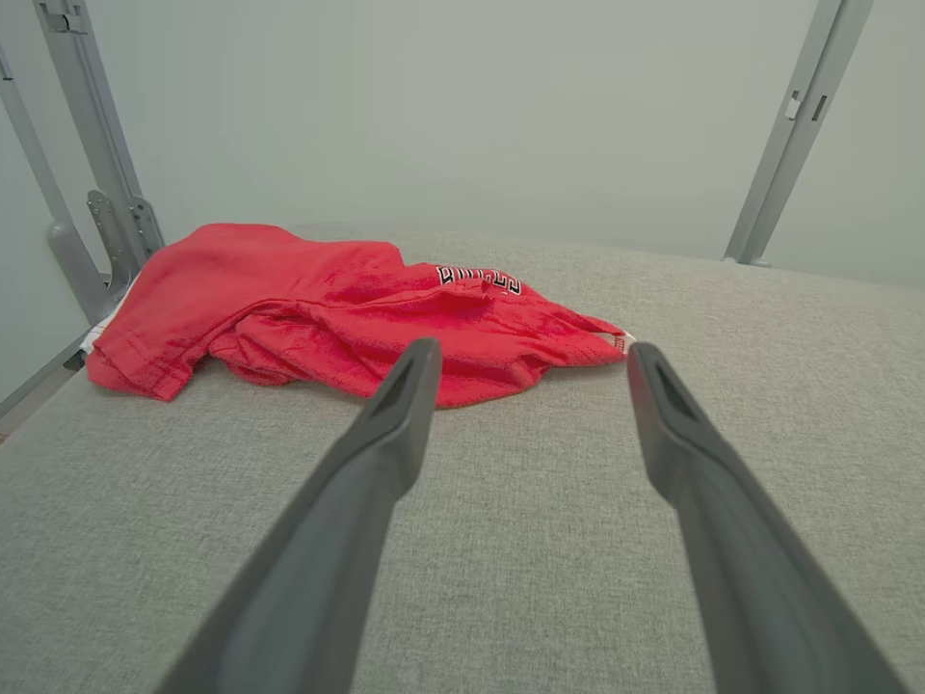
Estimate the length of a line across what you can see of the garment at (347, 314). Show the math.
Physical size ≈ 28.2 cm
Endpoints: (120, 310), (600, 320)
Apparent size = √((600 − 120)² + (320 − 310)²) = 480 px
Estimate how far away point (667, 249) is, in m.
0.74
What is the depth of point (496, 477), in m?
0.22
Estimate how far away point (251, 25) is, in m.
0.49
